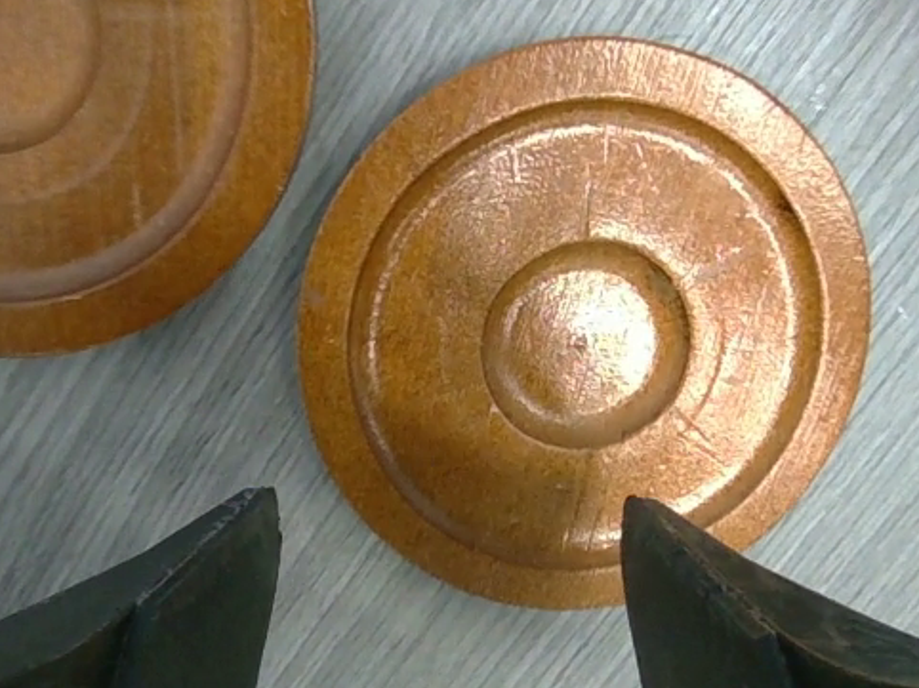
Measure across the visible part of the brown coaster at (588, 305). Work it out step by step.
Real size ≈ 11.0 cm
Edge pixels: (317, 435), (849, 201)
Size in pixels = √((849 - 317)² + (435 - 201)²) = 581 px
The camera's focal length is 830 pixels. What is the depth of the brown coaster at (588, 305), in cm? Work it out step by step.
Depth = focal length × real size / size in pixels = 830 × 11.0 / 581 = 15.7 cm
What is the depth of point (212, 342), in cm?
15.8
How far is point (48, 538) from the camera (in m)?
0.167
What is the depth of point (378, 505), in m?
0.165
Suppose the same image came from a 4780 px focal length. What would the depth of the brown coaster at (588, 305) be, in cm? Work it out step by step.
Depth = focal length × real size / size in pixels = 4780 × 11.0 / 581 = 90.5 cm
